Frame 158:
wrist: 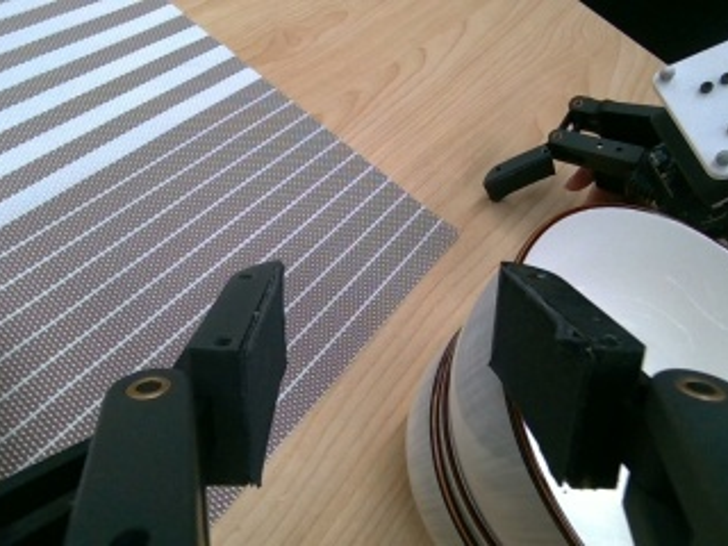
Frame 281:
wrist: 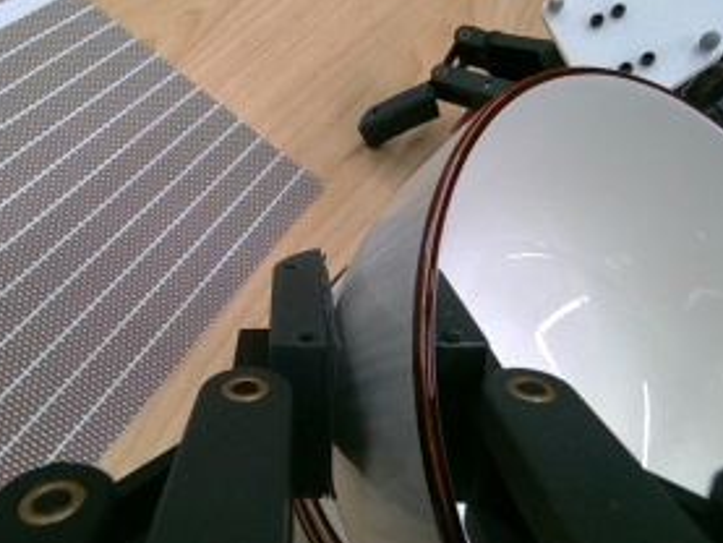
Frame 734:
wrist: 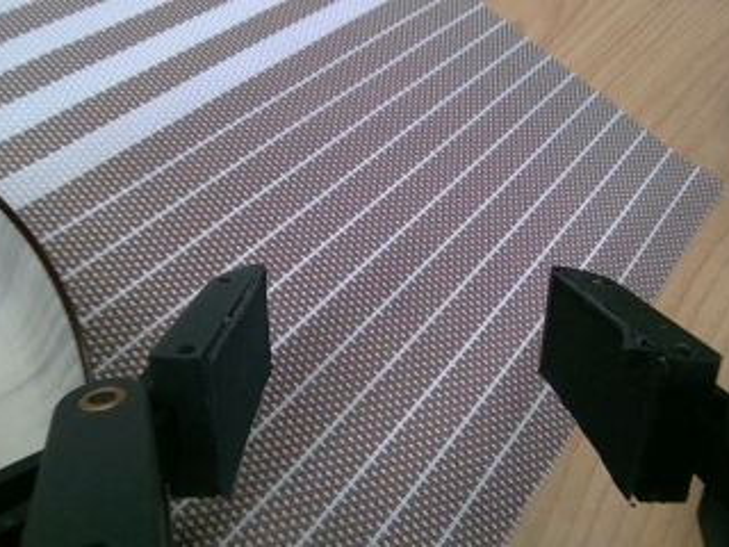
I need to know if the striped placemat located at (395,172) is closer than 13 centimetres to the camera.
No
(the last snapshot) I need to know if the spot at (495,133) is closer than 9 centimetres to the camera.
No
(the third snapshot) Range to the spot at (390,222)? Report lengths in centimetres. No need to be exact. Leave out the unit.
16
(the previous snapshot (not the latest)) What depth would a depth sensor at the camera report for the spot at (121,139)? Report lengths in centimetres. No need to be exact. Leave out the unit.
23
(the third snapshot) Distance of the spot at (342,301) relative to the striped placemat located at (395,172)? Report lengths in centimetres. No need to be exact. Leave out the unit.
5
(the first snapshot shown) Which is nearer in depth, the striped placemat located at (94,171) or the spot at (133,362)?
spot at (133,362)
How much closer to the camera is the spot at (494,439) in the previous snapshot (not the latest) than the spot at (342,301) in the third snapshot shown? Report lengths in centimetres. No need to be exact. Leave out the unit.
7
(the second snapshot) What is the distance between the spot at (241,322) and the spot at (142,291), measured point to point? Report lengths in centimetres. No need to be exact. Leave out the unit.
4
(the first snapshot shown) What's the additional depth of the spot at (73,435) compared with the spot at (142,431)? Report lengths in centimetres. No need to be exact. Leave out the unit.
12
